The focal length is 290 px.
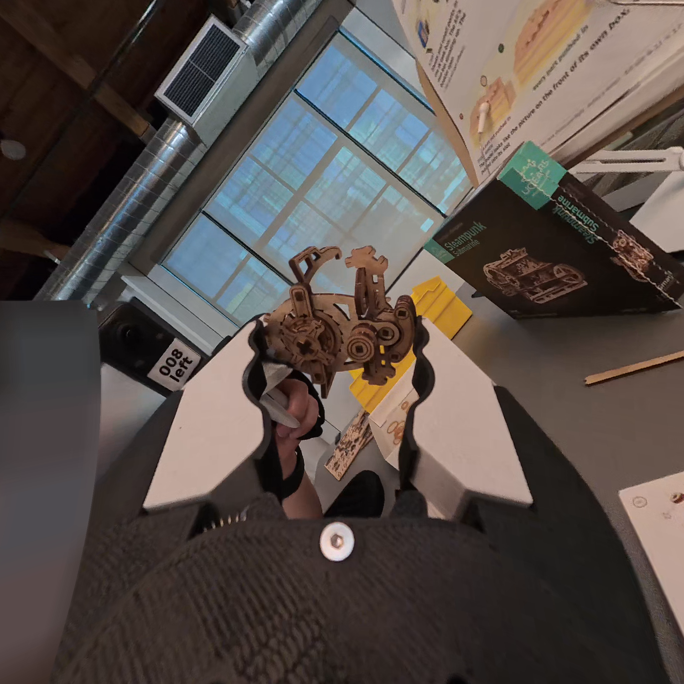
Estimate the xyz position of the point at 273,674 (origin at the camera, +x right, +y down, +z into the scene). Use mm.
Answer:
(-9, 43, 38)

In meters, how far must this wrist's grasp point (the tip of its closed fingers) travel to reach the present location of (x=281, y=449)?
0.154

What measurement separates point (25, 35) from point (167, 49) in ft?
3.746

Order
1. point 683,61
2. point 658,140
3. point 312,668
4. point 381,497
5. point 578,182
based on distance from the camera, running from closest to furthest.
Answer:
1. point 312,668
2. point 683,61
3. point 578,182
4. point 381,497
5. point 658,140

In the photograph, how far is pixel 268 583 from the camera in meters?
0.045

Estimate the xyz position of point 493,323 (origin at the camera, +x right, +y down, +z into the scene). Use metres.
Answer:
(0.245, -0.030, 0.465)

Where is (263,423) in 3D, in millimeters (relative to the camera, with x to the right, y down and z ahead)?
(-21, 22, 77)

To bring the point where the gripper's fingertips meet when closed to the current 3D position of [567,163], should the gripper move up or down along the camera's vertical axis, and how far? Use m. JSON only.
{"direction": "up", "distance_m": 0.145}

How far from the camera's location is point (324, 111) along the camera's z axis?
9.572ft

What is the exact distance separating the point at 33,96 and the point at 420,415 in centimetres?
316.6

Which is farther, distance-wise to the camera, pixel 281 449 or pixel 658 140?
pixel 658 140

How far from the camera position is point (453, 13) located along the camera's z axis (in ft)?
0.896

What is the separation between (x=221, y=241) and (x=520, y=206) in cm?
326.5

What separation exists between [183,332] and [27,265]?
1.341 m

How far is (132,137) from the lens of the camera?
8.121 feet

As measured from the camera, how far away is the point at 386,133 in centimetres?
293.1

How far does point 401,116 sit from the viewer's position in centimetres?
291.7

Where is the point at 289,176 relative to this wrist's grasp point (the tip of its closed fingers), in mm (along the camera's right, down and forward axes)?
(-538, -1698, 2815)

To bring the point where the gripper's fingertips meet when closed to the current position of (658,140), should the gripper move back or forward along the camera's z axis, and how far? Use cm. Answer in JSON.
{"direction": "forward", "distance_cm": 178.4}

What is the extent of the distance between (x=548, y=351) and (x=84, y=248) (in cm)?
302.6

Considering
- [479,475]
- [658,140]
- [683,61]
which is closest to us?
[479,475]

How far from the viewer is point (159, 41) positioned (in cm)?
224.8

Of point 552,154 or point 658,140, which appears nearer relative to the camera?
point 552,154

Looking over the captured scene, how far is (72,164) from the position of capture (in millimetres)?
2274

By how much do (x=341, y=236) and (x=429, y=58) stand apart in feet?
9.160

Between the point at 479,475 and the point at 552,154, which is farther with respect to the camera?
the point at 552,154

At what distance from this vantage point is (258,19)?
2081 mm
